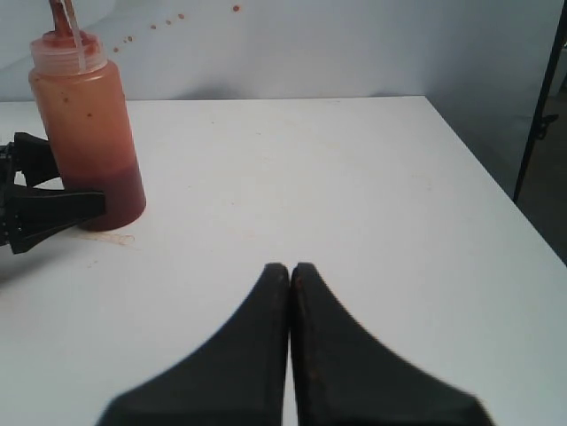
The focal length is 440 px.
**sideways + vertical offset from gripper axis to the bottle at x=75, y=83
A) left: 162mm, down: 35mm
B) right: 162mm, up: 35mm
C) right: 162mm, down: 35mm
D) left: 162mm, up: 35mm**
D

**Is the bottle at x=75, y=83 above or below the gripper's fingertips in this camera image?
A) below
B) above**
B

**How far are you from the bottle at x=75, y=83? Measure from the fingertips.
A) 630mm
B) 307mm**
B

